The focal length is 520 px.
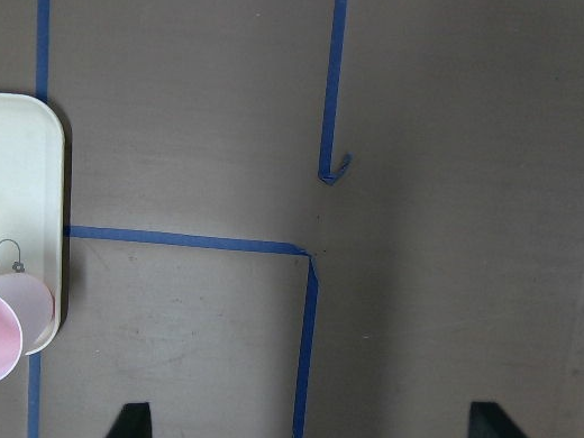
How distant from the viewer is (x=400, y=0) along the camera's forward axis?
0.428 m

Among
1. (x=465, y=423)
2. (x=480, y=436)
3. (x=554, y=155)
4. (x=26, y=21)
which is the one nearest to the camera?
(x=480, y=436)

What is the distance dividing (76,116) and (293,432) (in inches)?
13.31

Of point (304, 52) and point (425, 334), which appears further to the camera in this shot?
point (425, 334)

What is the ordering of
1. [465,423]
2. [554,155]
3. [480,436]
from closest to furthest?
[480,436]
[554,155]
[465,423]

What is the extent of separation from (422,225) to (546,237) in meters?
0.109

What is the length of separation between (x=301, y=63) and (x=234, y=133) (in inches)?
3.14

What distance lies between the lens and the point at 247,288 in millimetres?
456

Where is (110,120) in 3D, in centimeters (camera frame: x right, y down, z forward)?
(-15.2, -8.2, 43.2)

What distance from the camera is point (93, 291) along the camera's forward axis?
0.451 meters

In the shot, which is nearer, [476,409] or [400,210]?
[476,409]

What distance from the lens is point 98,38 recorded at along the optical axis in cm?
42.3

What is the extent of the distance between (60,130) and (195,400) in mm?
262

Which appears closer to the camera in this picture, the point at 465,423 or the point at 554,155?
the point at 554,155

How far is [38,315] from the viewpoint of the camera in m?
0.406

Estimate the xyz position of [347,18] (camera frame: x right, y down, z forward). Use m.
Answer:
(0.045, -0.163, 0.429)

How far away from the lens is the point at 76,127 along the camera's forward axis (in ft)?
1.416

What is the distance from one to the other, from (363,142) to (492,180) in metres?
0.116

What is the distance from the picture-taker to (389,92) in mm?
438

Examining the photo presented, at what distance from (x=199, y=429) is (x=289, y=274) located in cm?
16.7

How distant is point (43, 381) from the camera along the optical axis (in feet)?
1.511

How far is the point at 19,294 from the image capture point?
39.1 centimetres

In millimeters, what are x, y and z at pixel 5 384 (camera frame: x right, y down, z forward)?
(-259, 150, 460)
